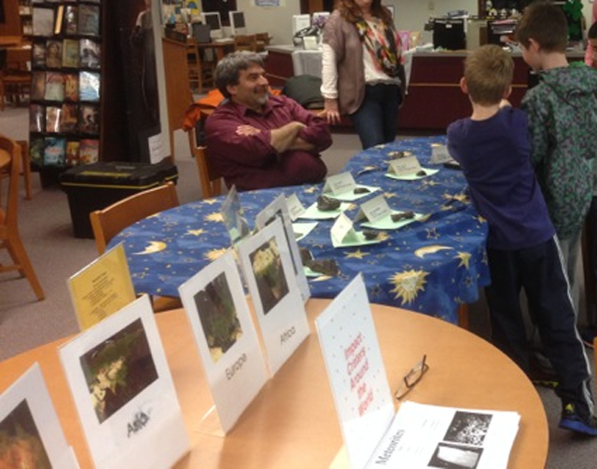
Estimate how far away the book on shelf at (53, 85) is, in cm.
656.6
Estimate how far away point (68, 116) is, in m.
6.531
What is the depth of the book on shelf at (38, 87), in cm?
662.1
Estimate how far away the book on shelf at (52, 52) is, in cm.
650.4
